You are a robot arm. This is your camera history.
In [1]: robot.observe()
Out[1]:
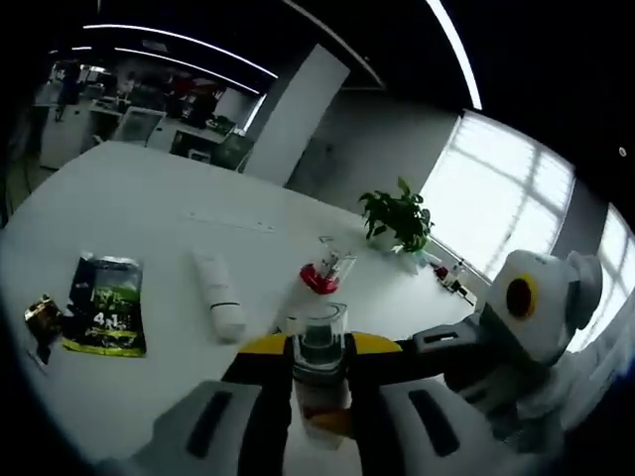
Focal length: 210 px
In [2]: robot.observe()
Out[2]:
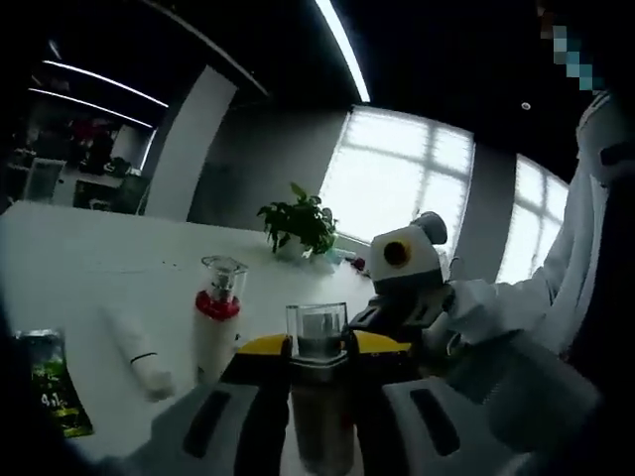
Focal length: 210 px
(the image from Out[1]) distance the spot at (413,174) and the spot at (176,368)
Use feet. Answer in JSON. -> {"estimate_ft": 9.1}
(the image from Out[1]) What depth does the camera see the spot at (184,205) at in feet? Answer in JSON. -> {"estimate_ft": 1.4}
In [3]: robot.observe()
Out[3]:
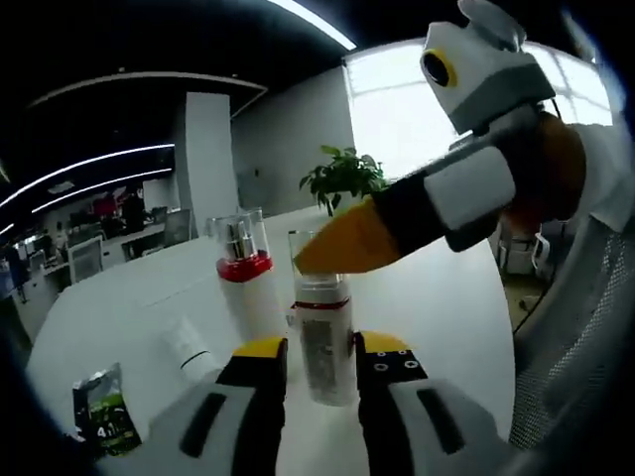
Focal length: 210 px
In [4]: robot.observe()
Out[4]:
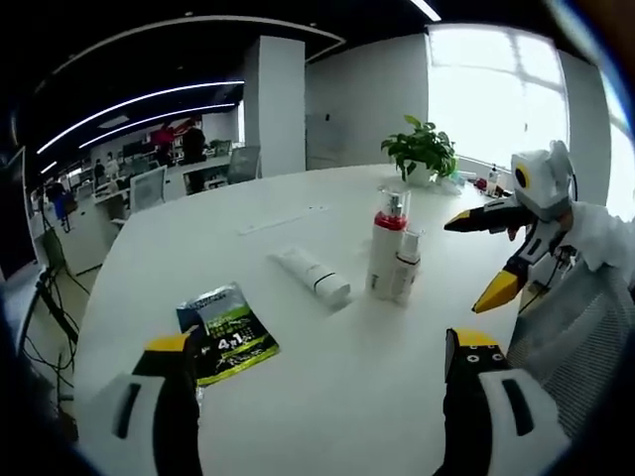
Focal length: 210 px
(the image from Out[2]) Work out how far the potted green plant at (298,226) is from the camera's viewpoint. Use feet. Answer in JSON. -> {"estimate_ft": 3.1}
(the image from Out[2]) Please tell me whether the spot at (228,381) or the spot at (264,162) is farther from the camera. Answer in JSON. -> {"estimate": "spot at (264,162)"}
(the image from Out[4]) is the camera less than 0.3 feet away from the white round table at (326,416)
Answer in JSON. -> {"estimate": false}
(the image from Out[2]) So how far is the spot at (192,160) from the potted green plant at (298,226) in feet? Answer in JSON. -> {"estimate_ft": 8.0}
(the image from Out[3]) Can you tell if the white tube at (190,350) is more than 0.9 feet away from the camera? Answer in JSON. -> {"estimate": false}
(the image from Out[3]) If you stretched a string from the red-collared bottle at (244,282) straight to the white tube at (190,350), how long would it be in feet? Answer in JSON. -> {"estimate_ft": 0.4}
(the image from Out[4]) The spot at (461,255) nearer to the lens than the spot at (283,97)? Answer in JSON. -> {"estimate": true}
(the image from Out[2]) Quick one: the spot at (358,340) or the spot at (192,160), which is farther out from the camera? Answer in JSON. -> {"estimate": "spot at (192,160)"}
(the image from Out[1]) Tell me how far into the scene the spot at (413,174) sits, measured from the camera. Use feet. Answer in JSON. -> {"estimate_ft": 7.9}
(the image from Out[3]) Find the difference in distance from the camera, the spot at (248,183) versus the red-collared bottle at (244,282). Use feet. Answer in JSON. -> {"estimate_ft": 11.2}
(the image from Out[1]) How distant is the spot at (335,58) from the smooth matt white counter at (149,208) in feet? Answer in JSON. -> {"estimate_ft": 10.8}
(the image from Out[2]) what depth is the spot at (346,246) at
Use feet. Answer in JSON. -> {"estimate_ft": 8.0}
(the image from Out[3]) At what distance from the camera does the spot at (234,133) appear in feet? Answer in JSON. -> {"estimate_ft": 11.6}
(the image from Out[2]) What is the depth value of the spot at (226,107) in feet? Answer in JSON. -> {"estimate_ft": 8.1}
